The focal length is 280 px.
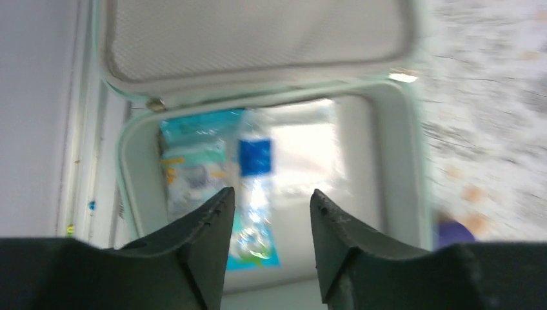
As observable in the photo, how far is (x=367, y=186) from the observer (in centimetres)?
31.6

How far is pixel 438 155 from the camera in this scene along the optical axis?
318 millimetres

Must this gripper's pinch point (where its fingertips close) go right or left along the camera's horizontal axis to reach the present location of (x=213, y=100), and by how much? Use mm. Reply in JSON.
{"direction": "left", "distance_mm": 46}

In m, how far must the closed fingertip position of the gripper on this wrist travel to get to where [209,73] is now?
0.106

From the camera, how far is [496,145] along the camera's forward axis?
1.049 feet

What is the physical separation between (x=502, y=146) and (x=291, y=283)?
0.294 metres

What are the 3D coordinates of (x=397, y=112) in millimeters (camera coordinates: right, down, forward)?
(110, -41, 248)

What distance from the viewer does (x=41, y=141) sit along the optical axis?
292 mm

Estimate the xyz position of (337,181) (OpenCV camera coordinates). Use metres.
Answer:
(0.070, 0.027, 0.313)

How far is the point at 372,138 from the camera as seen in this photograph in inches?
12.11

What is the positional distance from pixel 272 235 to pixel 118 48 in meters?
0.234

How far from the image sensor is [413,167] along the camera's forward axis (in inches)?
9.53

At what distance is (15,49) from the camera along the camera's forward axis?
0.250 meters

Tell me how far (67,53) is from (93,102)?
5.6 centimetres

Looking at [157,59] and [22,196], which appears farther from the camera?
[22,196]

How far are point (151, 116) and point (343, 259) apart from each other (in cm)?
19.7

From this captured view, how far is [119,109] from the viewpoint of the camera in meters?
0.303

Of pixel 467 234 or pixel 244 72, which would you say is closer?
pixel 244 72

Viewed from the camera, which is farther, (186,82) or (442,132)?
(442,132)

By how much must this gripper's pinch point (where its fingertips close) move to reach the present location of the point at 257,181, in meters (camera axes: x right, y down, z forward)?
(-0.014, 0.002, 0.105)

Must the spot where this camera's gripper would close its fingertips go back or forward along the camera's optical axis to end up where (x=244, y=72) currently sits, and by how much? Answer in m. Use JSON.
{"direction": "forward", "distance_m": 0.054}

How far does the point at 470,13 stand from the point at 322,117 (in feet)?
0.640

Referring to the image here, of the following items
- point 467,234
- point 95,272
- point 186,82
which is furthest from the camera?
point 467,234

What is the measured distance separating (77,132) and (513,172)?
20.15 inches

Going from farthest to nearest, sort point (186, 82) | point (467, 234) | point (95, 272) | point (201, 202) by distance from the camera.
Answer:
point (467, 234)
point (201, 202)
point (186, 82)
point (95, 272)

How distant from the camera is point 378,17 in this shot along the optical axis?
21.6 centimetres

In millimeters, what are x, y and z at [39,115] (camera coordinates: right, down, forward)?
(-242, -44, 282)
